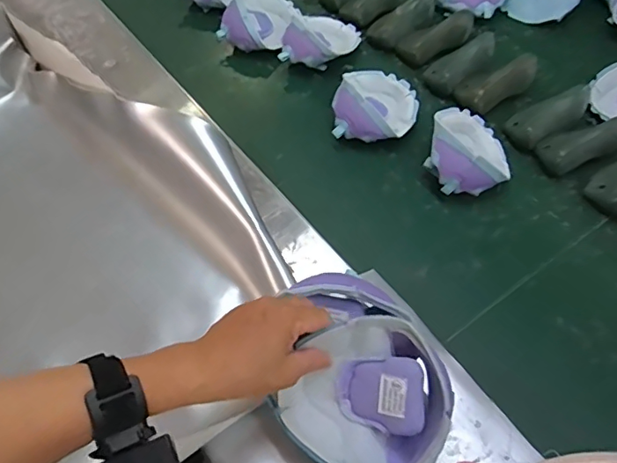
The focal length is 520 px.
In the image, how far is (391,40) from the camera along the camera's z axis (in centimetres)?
87.4

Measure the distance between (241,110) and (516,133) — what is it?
43.3 centimetres

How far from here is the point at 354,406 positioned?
1.533ft

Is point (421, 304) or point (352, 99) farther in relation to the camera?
point (352, 99)

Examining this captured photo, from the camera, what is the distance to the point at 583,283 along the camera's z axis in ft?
2.01

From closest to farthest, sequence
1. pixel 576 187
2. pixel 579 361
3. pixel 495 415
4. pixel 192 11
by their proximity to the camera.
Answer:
1. pixel 495 415
2. pixel 579 361
3. pixel 576 187
4. pixel 192 11

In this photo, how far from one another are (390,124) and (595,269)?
0.34 meters

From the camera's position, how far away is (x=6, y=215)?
0.72 metres

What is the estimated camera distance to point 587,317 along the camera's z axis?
0.59 meters

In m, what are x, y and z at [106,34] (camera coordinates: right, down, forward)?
(-0.362, -0.352, 0.940)

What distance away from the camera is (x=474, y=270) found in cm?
62.7

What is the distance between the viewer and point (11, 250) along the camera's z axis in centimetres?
69.2

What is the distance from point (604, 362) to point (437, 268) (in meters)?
0.21

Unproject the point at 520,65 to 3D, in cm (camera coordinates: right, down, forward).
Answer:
(32.6, -25.4, 77.9)

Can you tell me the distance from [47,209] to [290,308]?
0.45m

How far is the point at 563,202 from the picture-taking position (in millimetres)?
688

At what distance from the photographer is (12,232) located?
70.6cm

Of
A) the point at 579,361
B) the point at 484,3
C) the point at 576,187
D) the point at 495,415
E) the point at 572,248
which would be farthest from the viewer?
the point at 484,3

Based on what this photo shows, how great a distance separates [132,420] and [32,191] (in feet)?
1.60

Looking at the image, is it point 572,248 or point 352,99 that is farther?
point 352,99

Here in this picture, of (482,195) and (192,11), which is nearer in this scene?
(482,195)

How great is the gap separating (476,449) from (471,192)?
1.093ft

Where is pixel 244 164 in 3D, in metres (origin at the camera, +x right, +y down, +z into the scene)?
(-0.088, -0.093, 0.718)
